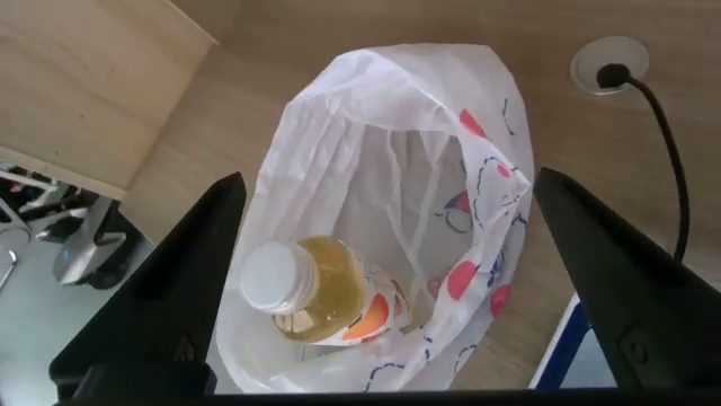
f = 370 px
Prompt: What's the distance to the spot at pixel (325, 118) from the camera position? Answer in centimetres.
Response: 35.8 cm

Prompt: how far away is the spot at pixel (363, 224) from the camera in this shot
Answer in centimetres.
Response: 37.4 cm

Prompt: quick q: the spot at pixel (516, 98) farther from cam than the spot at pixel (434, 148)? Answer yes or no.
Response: no

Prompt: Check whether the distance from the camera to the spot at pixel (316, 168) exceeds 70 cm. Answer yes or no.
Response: no

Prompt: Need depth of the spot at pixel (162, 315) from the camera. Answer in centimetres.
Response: 7.3 cm

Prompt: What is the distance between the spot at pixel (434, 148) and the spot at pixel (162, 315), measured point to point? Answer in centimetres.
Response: 32.5 cm

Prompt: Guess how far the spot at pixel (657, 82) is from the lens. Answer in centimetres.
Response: 30.5 cm

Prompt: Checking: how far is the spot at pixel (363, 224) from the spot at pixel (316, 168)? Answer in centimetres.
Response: 7.5 cm

